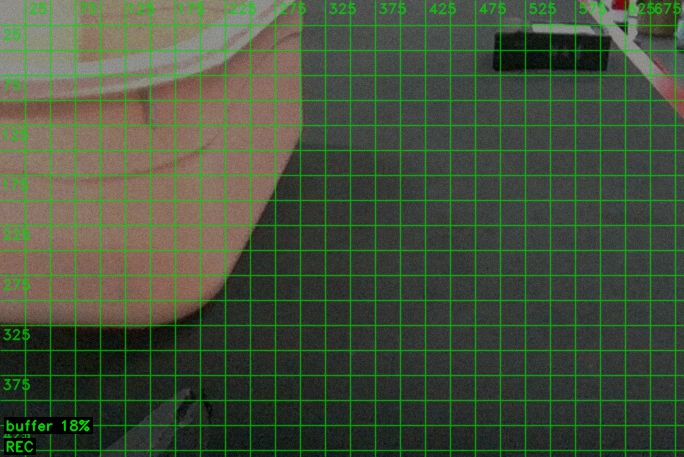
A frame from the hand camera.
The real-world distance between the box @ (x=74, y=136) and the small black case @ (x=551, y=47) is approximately 25.6 in.
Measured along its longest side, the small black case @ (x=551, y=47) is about 5.6 in.
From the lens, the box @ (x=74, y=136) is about 9.9 in away.
